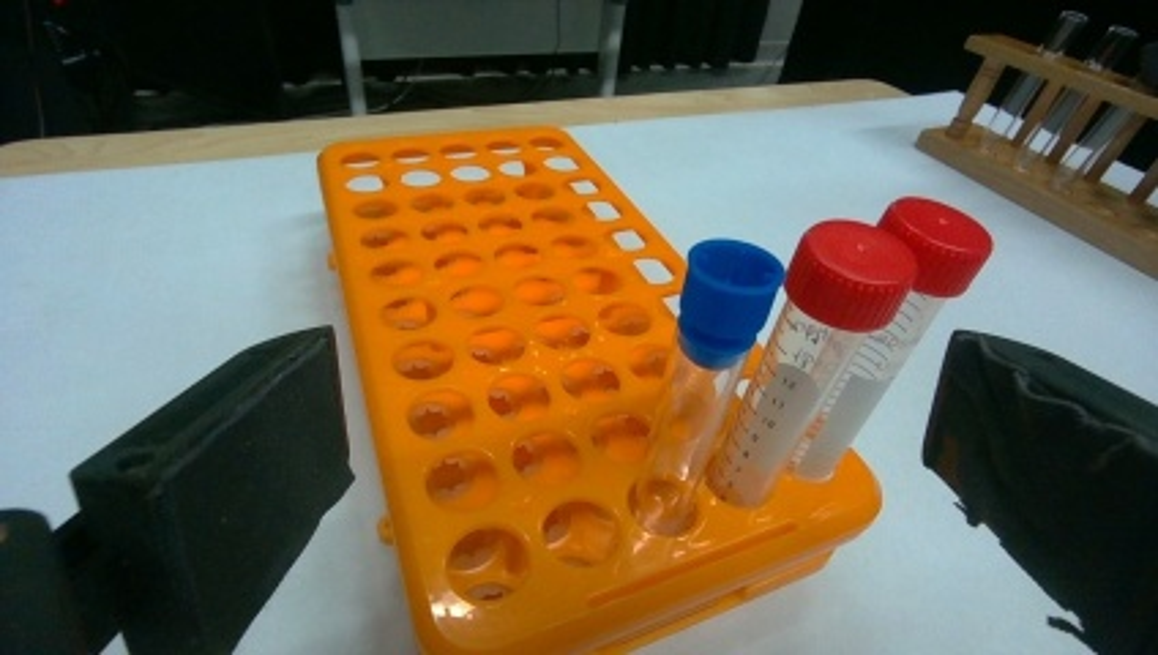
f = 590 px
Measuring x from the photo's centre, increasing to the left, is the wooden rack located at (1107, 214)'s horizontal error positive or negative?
Negative

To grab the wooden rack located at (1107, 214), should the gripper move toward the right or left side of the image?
Right

